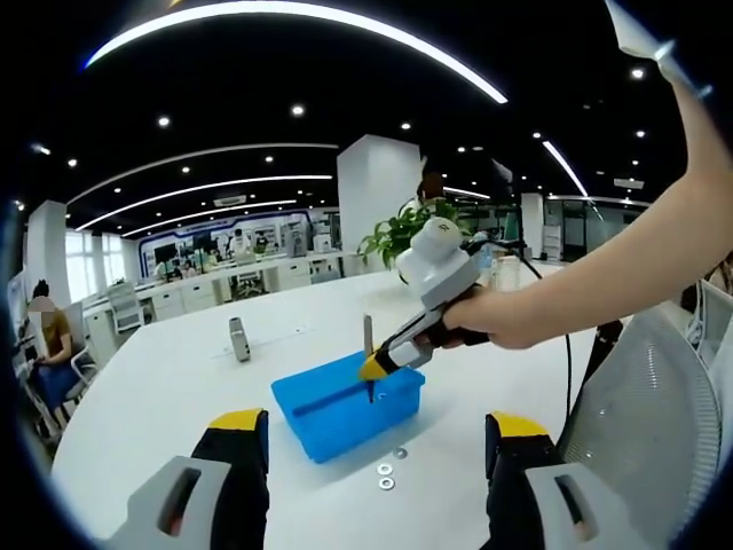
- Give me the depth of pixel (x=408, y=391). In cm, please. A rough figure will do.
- 27 centimeters
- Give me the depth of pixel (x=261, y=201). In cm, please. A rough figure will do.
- 457 centimeters
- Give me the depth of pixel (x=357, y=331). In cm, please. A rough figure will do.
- 58 centimeters
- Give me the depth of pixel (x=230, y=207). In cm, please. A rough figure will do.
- 433 centimeters
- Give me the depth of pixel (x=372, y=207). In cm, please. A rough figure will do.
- 296 centimeters
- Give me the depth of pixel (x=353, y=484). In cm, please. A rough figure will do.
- 19 centimeters
